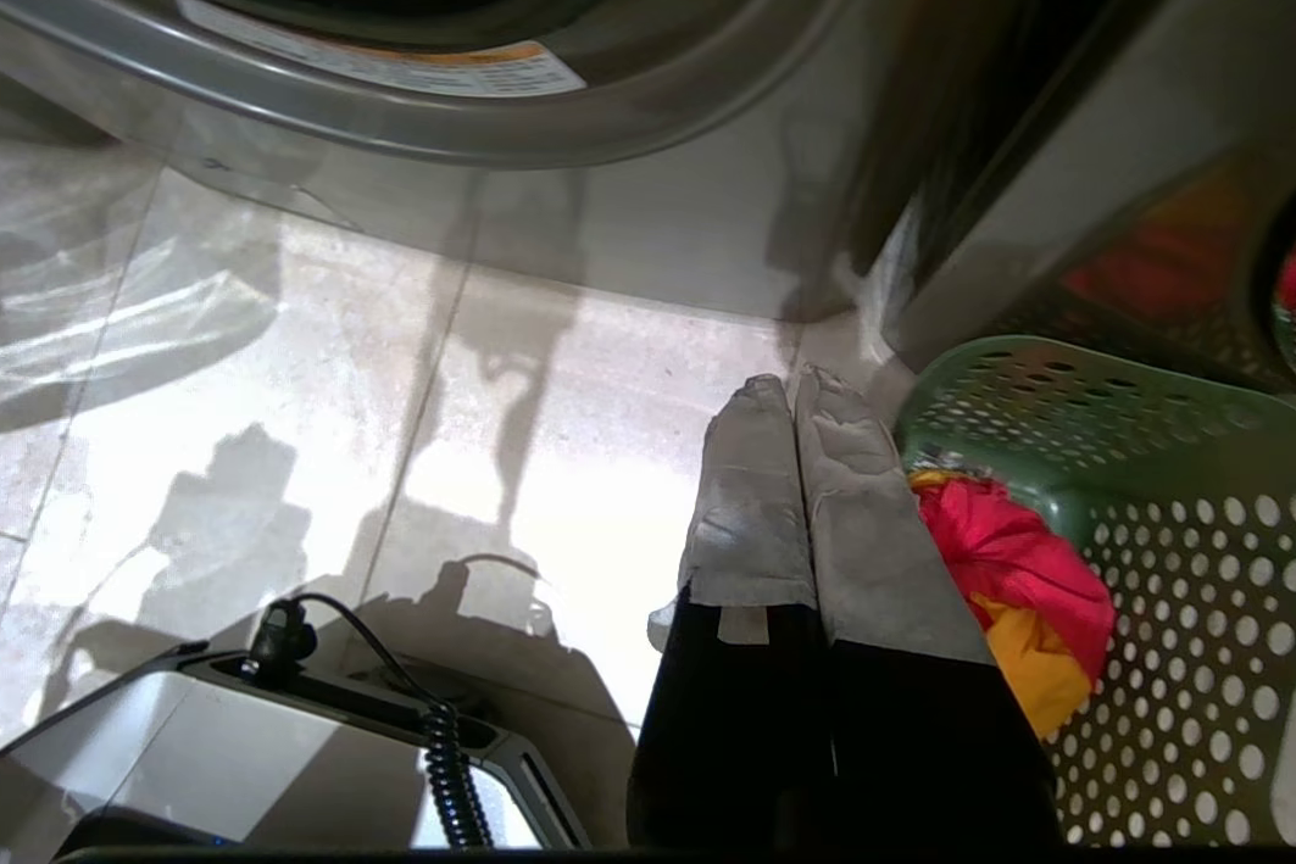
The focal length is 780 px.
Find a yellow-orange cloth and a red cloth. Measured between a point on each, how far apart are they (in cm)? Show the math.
Yellow-orange cloth: pixel (1039, 674), depth ≈ 60.0 cm
Red cloth: pixel (1014, 561), depth ≈ 60.2 cm
Difference in the image plane ≈ 9.0 cm
Depth difference = 60.2 - 60.0 = 0.2 cm
Distance = √(difference in the image plane² + depth difference²) = √(9.0² + 0.2²) = 9.0 cm
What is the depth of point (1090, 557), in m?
0.68
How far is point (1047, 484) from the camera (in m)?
0.70
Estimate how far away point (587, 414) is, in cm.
74.2
